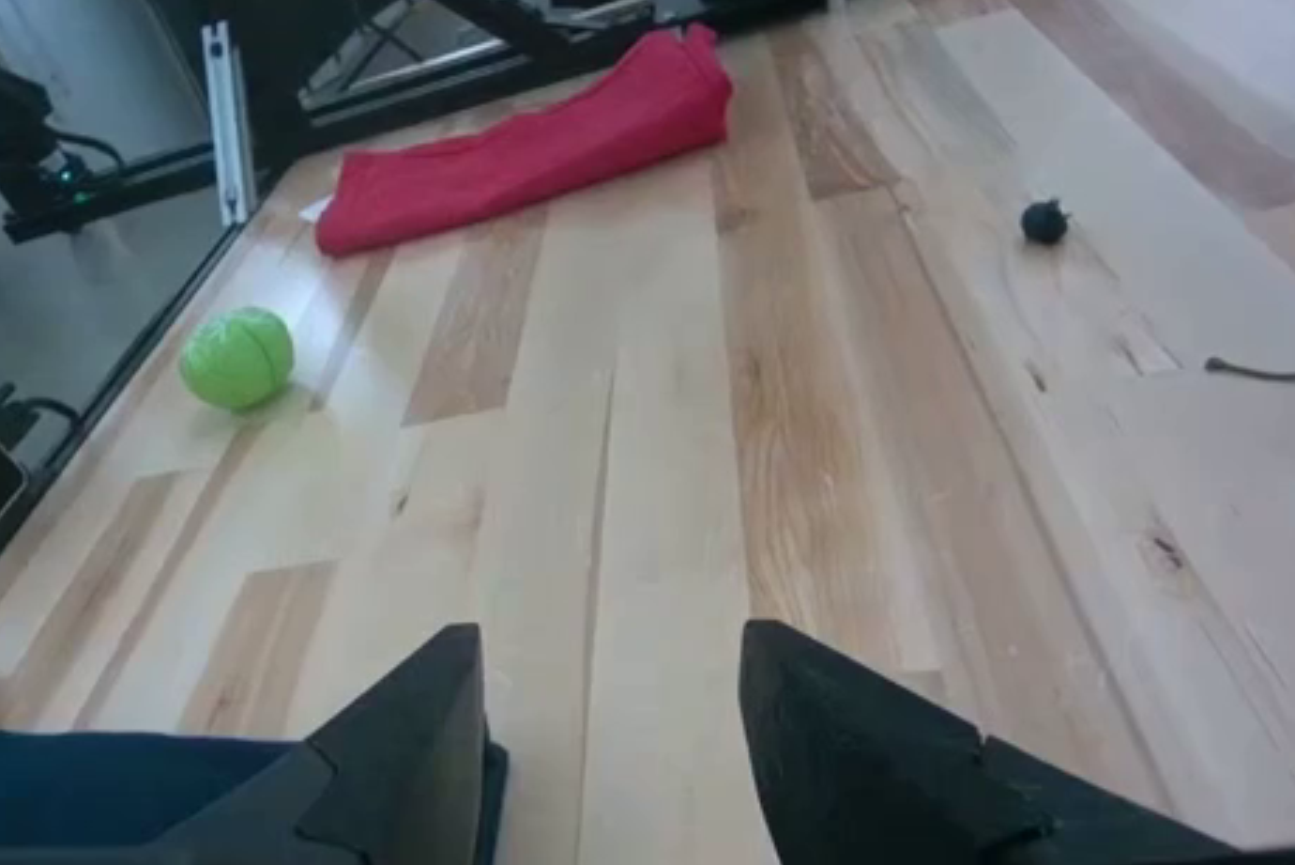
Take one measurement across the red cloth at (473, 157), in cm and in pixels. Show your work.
Physical span ≈ 23.8 cm
Edges: (329, 206), (725, 74)
Span in pixels = √((725 - 329)² + (206 - 74)²) = 417 px
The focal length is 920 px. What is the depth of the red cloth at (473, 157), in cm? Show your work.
Depth = focal length × physical span / span in pixels = 920 × 23.8 / 417 = 52.5 cm
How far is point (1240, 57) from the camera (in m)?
0.39
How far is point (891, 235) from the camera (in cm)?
36.9
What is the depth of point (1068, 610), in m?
0.22
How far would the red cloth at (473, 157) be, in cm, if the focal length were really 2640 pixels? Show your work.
Depth = focal length × physical span / span in pixels = 2640 × 23.8 / 417 = 150.7 cm
